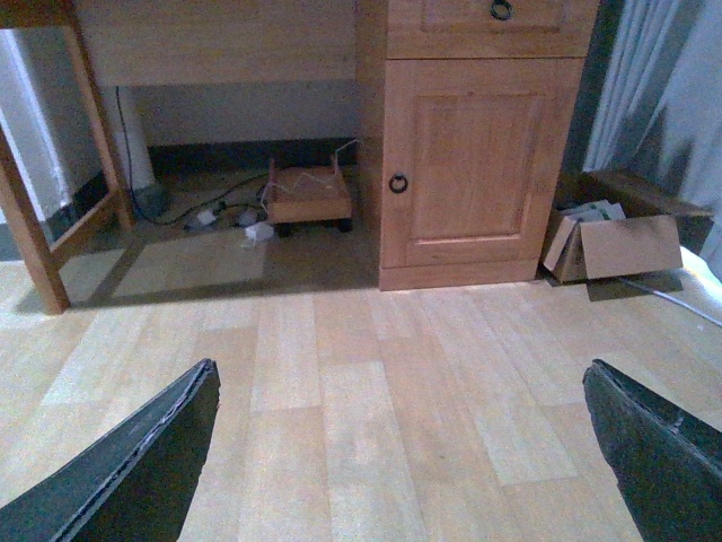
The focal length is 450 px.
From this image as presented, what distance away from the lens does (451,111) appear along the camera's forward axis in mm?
922

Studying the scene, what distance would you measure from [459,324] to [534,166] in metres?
0.389

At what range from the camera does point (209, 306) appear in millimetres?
1080

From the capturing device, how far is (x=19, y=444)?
2.420 feet

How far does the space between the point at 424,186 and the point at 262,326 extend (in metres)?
0.478

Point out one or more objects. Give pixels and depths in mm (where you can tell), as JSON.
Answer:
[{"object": "cabinet door", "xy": [480, 158], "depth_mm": 973}, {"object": "cardboard box", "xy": [615, 242]}]

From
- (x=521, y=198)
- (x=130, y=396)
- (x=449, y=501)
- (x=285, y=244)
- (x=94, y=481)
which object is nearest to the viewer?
(x=94, y=481)

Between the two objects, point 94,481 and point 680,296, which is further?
point 680,296

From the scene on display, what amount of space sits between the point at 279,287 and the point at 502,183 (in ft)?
1.941

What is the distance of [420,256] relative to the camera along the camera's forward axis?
1.071 meters

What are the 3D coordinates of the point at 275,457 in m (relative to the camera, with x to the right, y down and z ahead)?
(-0.137, 0.290, 0.717)

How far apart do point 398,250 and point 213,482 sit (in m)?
0.620

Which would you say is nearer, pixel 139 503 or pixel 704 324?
pixel 139 503

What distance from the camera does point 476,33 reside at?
2.827 feet

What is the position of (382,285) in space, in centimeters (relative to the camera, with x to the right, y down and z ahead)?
(5.4, 2.1, 110.4)

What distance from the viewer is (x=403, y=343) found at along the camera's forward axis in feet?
3.122

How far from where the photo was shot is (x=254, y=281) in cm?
116.8

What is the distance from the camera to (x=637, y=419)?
0.083m
